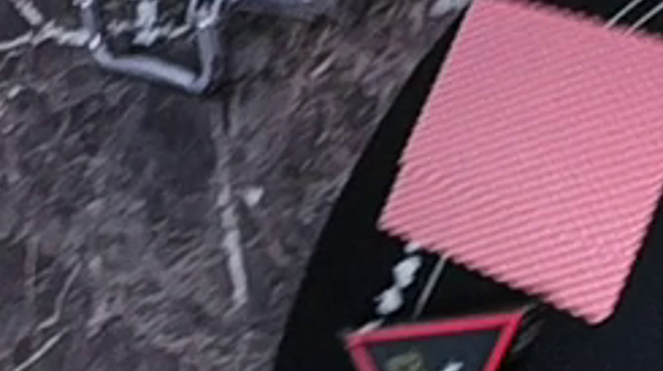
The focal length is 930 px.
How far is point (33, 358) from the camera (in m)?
0.427
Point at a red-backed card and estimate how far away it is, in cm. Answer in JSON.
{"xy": [547, 134], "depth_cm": 26.8}
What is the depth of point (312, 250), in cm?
32.4
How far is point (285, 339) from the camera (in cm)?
32.2
